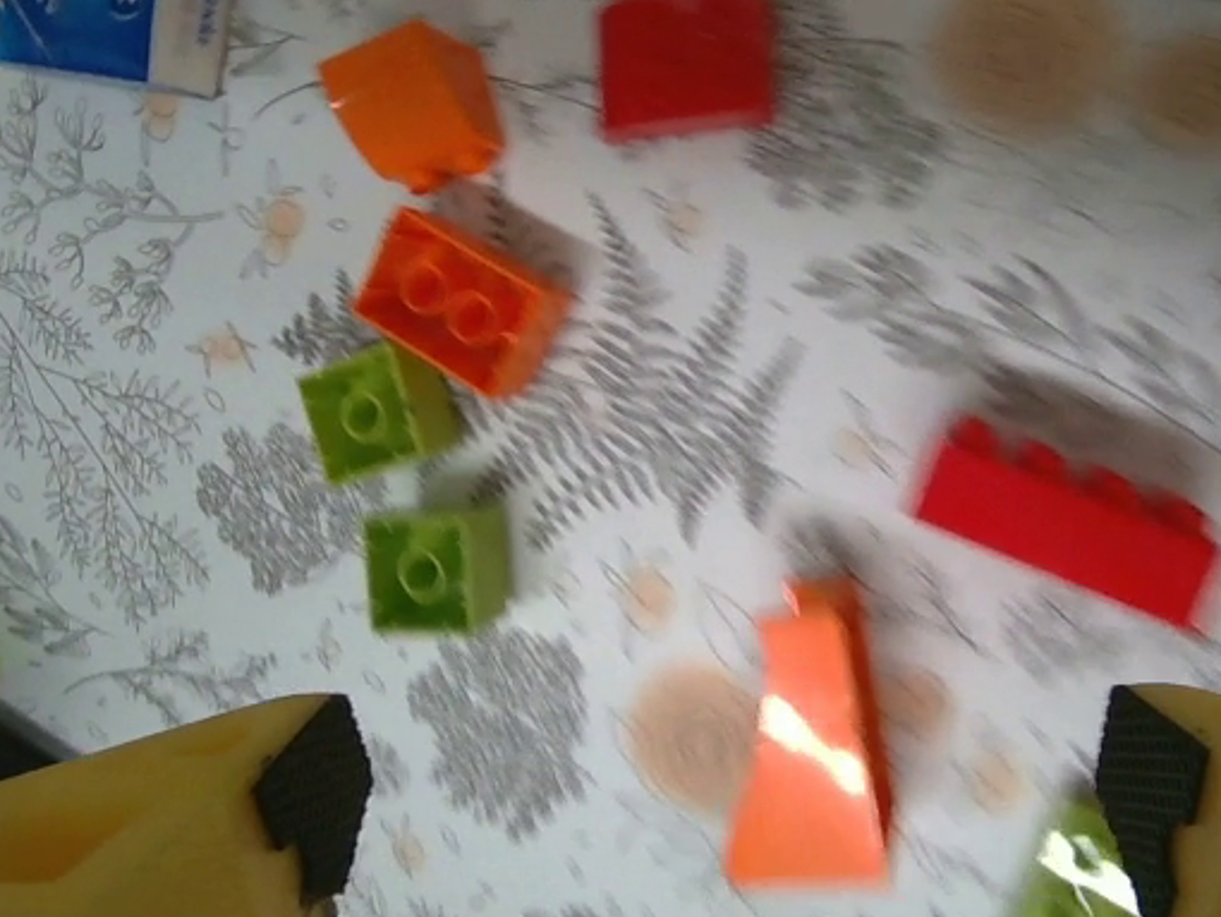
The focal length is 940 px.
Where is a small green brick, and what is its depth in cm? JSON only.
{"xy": [377, 408], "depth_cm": 25.2}
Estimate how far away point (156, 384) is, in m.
0.293
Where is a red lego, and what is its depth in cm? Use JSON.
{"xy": [685, 53], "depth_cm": 22.4}
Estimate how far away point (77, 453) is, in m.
0.303
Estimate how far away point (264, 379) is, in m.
0.282
